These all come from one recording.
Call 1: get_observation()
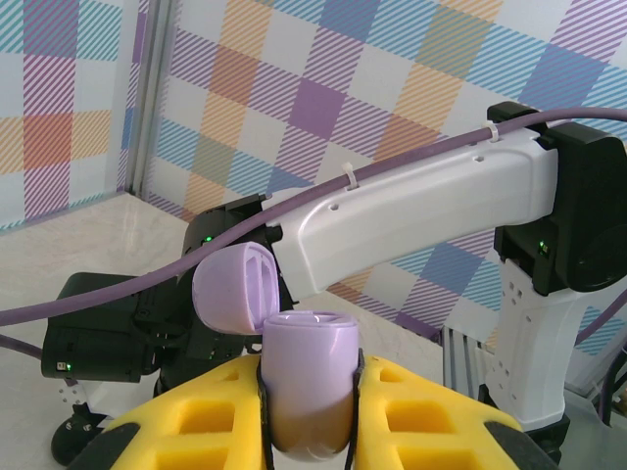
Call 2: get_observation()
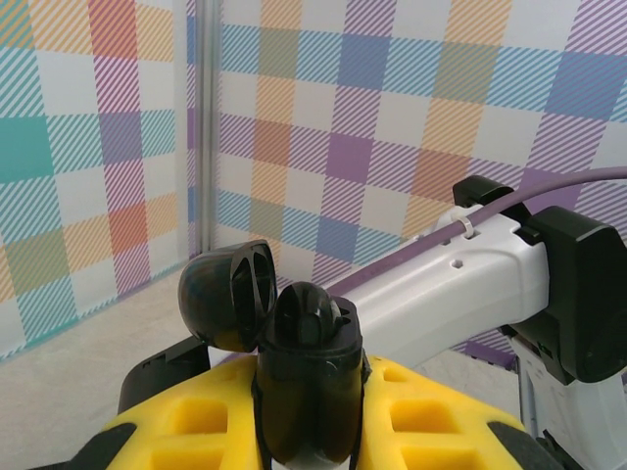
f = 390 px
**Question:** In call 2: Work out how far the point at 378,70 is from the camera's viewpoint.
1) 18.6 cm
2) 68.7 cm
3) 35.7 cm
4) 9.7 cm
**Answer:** 2) 68.7 cm

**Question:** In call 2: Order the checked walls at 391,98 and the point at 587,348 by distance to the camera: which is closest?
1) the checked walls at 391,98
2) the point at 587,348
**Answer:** 2) the point at 587,348

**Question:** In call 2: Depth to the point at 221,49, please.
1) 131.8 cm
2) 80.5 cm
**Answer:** 2) 80.5 cm

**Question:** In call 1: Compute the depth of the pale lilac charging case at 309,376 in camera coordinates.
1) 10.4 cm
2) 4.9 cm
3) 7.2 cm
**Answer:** 3) 7.2 cm

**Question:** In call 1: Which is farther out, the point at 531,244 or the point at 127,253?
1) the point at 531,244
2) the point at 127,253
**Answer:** 2) the point at 127,253

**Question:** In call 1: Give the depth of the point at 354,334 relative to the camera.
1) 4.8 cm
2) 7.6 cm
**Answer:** 2) 7.6 cm

